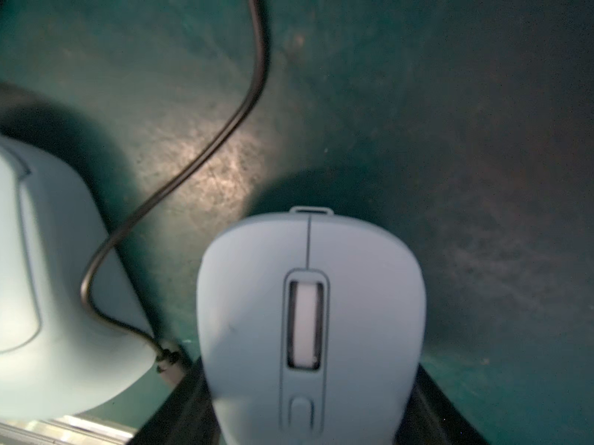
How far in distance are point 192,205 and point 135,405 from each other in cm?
13.3

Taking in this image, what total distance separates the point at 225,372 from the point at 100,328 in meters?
0.047

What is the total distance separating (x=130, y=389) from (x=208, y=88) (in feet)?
0.503

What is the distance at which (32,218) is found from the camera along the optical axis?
0.062 m

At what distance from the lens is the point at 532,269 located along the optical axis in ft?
0.254

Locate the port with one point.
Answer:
[309,210]

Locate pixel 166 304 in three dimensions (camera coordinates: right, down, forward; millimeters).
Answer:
(-53, 31, 104)

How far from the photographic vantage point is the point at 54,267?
67 mm

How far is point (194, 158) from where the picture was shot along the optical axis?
0.239 feet

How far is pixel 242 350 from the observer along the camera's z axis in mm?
65

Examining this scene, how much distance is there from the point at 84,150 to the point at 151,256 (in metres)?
0.038

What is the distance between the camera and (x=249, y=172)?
2.87 inches

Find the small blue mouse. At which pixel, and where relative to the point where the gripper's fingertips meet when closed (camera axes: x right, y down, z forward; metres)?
(309, 307), offset (-0.003, -0.027, -0.034)

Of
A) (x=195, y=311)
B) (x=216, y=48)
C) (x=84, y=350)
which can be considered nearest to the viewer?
(x=216, y=48)

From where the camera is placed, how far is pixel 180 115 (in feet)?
0.222

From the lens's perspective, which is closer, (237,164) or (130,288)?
(237,164)

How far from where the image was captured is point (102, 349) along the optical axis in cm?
8.4

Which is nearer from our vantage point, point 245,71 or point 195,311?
point 245,71

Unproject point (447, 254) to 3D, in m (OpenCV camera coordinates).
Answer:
(0.047, 0.009, 0.078)
